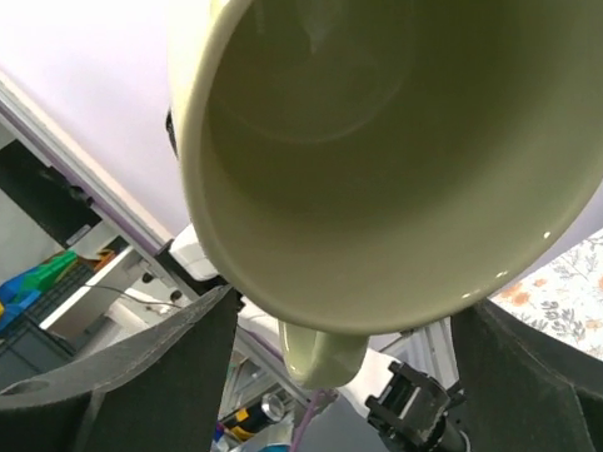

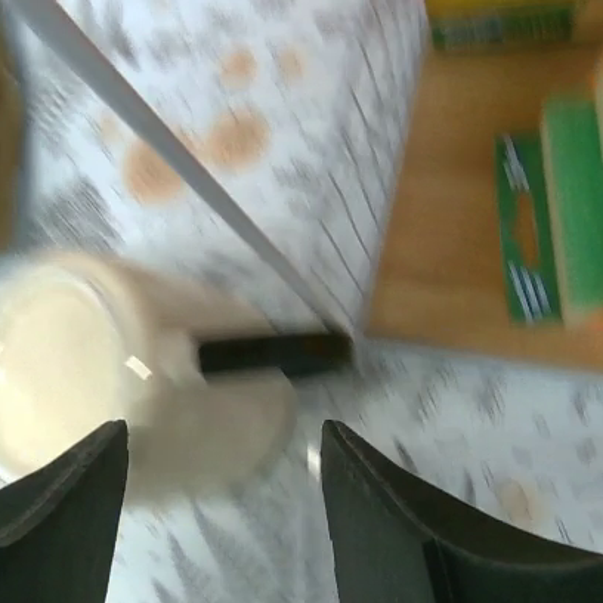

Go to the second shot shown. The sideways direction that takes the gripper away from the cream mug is right.
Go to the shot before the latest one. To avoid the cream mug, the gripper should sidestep left.
